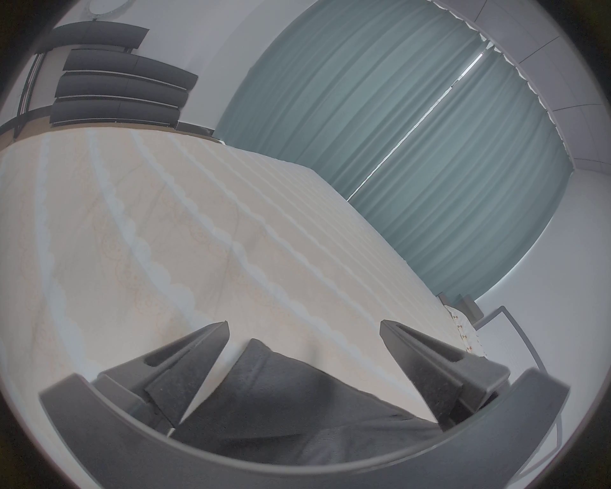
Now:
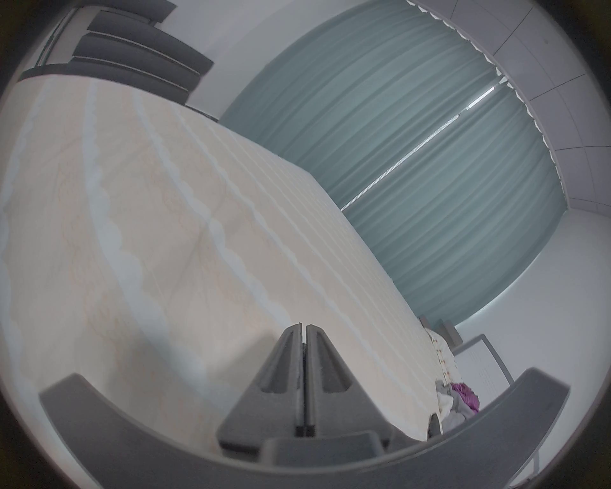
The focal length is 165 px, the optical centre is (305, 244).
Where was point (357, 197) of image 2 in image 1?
[361, 184]
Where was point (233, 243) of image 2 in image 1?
[254, 258]
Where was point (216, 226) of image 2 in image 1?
[238, 247]
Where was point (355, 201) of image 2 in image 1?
[360, 189]
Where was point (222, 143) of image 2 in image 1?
[225, 163]
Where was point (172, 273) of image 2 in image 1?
[214, 292]
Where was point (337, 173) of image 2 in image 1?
[338, 163]
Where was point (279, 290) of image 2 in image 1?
[296, 291]
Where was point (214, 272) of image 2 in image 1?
[244, 285]
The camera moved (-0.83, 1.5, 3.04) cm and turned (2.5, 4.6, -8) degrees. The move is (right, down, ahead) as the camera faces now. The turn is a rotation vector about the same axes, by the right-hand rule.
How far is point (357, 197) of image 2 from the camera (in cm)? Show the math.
In image 1: (361, 184)
Lens distortion: small
With the camera's turn undone = (361, 184) rotated by (-2.5, -4.6, 8) degrees = (353, 200)
Parallax in x = 353 - 357 = -4 px, too small to triangulate
Depth by eye ≈ 130.8 cm
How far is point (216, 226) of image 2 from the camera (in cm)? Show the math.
In image 1: (238, 247)
Lens distortion: too large to triangulate
Depth by eye ≈ 13.3 cm
